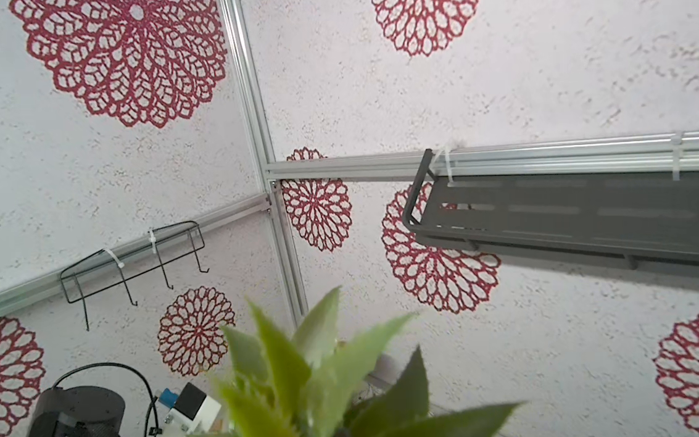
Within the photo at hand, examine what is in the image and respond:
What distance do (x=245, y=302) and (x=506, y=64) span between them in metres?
0.664

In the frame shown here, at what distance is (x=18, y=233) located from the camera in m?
0.591

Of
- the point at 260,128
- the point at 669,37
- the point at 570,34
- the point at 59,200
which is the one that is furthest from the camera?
the point at 260,128

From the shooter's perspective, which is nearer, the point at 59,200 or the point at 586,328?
the point at 586,328

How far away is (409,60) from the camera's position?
2.006 ft

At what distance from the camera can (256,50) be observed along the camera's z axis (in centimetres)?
83.4

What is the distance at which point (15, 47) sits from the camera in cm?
57.5

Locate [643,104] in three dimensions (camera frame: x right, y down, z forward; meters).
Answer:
(0.295, -0.108, 0.459)

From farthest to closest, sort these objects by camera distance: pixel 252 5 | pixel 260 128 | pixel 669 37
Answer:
pixel 260 128 → pixel 252 5 → pixel 669 37

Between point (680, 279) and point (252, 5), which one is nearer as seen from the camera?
point (680, 279)

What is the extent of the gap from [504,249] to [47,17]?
29.13 inches

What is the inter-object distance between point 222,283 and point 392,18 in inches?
22.68

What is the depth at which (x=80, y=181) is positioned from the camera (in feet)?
2.132

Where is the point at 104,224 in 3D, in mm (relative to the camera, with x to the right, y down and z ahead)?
(-433, 10, 682)

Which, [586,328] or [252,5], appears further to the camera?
[252,5]

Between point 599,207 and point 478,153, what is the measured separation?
0.500ft

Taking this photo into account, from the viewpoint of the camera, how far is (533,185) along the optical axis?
0.517m

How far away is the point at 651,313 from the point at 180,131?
766 mm

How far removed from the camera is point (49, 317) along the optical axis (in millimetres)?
629

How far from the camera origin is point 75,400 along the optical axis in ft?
1.062

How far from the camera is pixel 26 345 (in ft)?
1.990

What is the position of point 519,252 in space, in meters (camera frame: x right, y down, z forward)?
(0.185, 0.035, 0.488)

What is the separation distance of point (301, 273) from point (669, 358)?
658 millimetres
